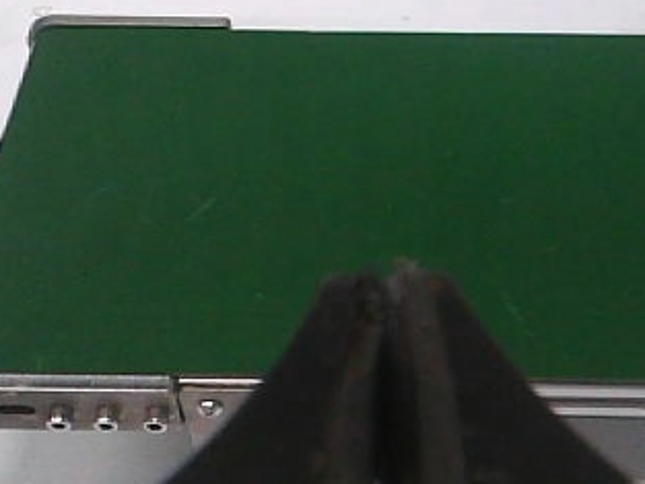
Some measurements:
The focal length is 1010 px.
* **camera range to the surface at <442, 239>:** 34 centimetres
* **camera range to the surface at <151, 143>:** 37 centimetres
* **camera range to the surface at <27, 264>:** 34 centimetres
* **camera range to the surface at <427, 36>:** 39 centimetres
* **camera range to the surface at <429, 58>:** 39 centimetres
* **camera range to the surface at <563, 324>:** 32 centimetres
